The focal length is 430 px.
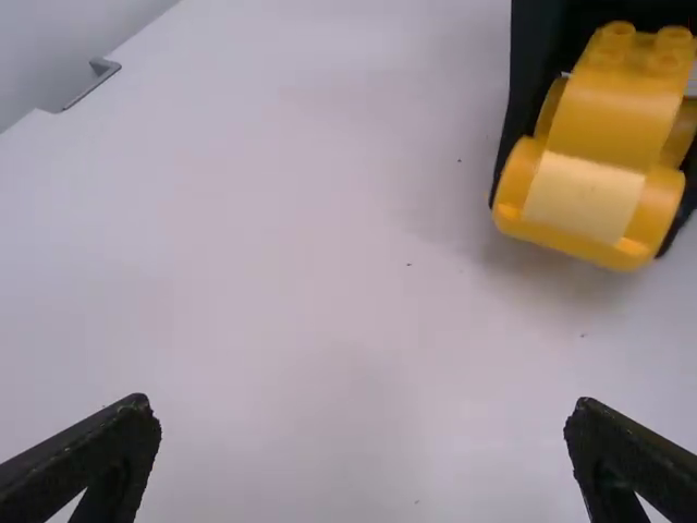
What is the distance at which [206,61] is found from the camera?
1.060 ft

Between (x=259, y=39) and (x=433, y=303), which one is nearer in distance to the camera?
(x=433, y=303)

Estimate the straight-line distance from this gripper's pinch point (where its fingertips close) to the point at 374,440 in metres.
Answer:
0.066

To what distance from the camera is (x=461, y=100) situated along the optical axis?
25.4cm

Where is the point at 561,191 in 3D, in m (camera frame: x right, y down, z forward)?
(0.068, -0.025, 0.141)

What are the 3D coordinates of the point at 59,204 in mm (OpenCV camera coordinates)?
(-180, -37, 254)

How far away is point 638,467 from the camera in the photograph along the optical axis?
0.071 meters

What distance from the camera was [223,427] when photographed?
164 millimetres

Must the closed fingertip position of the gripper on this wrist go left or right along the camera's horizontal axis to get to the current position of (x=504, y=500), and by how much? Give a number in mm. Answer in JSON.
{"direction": "right", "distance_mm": 48}

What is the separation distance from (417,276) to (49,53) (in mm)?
355

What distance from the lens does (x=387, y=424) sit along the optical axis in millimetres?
157

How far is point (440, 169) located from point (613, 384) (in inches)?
5.03

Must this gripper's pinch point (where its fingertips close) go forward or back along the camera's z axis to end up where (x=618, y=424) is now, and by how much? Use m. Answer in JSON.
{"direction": "back", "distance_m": 0.017}

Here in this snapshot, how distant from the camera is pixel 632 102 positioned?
0.129 metres

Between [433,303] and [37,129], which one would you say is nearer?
[433,303]

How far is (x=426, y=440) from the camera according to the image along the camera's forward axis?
0.152 metres

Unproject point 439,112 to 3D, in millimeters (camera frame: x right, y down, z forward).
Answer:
(48, -90, 250)

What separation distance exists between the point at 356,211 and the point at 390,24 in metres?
0.183

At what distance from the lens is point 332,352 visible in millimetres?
176

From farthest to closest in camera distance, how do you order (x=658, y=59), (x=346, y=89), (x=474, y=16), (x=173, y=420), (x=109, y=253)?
1. (x=474, y=16)
2. (x=346, y=89)
3. (x=109, y=253)
4. (x=173, y=420)
5. (x=658, y=59)

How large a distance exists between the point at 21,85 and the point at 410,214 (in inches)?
13.01

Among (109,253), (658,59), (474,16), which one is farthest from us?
(474,16)

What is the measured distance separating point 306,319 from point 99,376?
3.71 inches

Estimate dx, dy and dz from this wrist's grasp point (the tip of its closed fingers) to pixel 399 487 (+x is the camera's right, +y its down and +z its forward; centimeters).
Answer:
(1.4, 4.1, 5.0)

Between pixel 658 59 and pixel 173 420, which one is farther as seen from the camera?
pixel 173 420

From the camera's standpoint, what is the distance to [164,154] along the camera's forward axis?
0.871ft

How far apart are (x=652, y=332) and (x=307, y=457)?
13.9 centimetres
